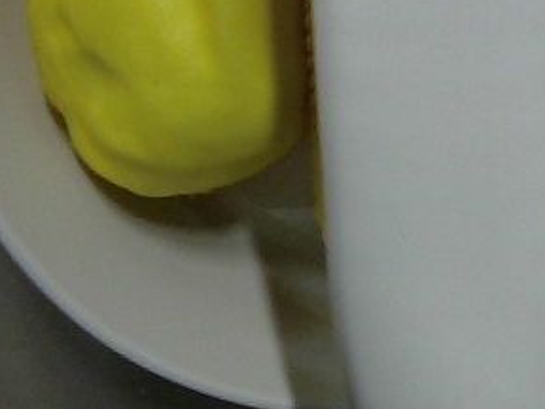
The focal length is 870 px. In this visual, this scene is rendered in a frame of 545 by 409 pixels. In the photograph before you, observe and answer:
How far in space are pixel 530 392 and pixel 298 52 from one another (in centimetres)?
9.0

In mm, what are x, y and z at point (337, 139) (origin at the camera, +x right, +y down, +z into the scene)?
(9, -9, 120)

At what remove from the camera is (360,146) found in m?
0.118

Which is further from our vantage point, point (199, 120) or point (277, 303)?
point (277, 303)

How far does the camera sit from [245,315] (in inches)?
8.30

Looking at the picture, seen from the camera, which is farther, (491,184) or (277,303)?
(277,303)

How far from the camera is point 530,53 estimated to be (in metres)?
0.110

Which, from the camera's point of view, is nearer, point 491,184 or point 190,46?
point 491,184

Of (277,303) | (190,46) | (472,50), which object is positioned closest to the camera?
(472,50)

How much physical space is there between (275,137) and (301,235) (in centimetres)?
4.6

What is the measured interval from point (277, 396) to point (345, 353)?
0.070 m

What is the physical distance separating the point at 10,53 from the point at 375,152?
0.108 metres

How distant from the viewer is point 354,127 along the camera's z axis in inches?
4.65

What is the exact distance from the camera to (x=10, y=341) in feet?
0.860

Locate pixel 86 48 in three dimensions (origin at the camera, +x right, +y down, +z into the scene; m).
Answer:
(-0.037, -0.031, 0.181)

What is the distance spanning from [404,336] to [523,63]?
41 mm

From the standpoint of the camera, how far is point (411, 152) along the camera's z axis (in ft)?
0.379

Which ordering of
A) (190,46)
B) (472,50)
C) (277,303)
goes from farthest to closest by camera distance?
(277,303) > (190,46) > (472,50)

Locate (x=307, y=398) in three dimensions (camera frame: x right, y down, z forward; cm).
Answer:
(0.8, 4.3, 19.6)

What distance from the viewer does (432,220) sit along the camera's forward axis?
0.117 m

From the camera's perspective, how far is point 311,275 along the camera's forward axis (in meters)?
0.220

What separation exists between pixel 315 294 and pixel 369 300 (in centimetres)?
9.4

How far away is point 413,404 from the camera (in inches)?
4.84
